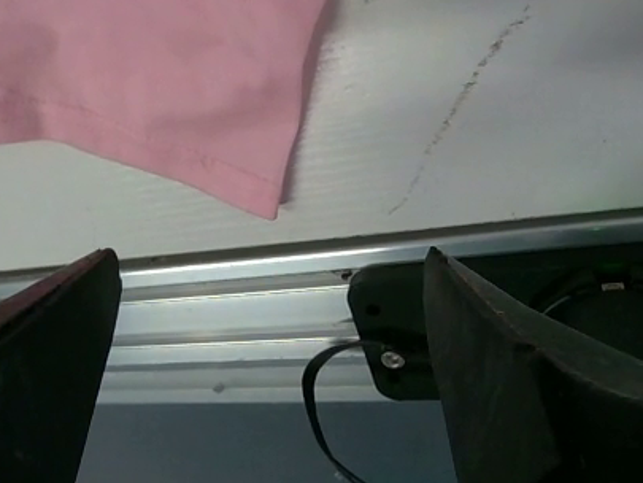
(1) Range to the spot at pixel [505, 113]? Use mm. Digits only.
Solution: 215
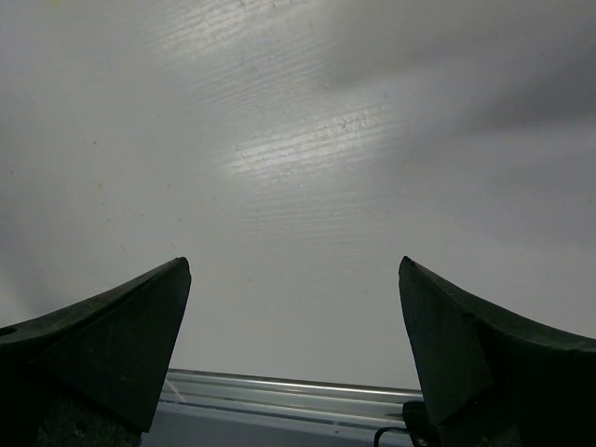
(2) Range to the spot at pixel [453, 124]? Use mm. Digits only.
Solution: 192
